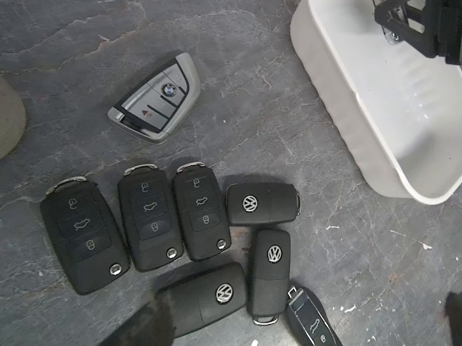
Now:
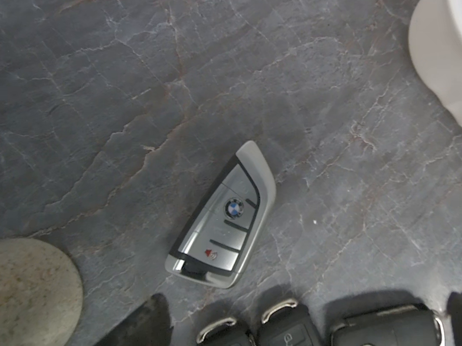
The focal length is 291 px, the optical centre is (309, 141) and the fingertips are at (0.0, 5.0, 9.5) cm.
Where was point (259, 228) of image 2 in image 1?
[185, 108]
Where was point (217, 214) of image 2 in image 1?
[155, 90]
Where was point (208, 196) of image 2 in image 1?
[149, 78]
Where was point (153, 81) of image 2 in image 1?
out of view
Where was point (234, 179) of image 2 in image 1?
[172, 72]
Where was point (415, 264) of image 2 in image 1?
[288, 163]
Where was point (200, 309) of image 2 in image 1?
[127, 159]
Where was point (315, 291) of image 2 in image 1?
[218, 166]
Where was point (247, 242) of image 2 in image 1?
[175, 115]
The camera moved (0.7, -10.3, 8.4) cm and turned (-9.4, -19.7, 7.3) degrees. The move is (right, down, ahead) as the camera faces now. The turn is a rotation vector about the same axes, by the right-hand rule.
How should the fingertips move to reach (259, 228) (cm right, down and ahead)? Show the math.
Match in image 1: (185, 108)
Lens distortion: small
With the camera's turn undone = (185, 108) rotated by (9.4, 19.7, -7.3) degrees = (284, 72)
Shift in y = 72 - 228 = -156 px
Pixels from centre = 72 - 141 = -69 px
Depth = (focal length * move down - pixels from centre * move ahead) / shift = (291 * (-10.3) - (-69) * 8.4) / (-156) = (-2997.3 - (-579.6)) / (-156) = -2417.7 / (-156) = 15.5 cm
Right of the camera ~ -2.6 cm
Down from the camera ~ 4.3 cm
From the fingertips = (right, down, depth) - fingertips = (-2.6, 4.3, 15.5) - (0.0, 5.0, 9.5) = (-2.6, -0.7, 6.0) cm
Would closing now pinch that exact spot? no
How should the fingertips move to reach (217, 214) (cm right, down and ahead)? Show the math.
Match in image 1: (155, 90)
Lens distortion: small
With the camera's turn undone = (155, 90) rotated by (9.4, 19.7, -7.3) degrees = (256, 60)
Shift in y = 60 - 214 = -154 px
Pixels from centre = 60 - 141 = -81 px
Depth = (focal length * move down - pixels from centre * move ahead) / shift = (291 * (-10.3) - (-81) * 8.4) / (-154) = (-2997.3 - (-680.4)) / (-154) = -2316.9 / (-154) = 15.0 cm
Right of the camera ~ -4.7 cm
Down from the camera ~ 3.5 cm
From the fingertips = (right, down, depth) - fingertips = (-4.7, 3.5, 15.0) - (0.0, 5.0, 9.5) = (-4.7, -1.5, 5.5) cm
Would closing now pinch that exact spot? no
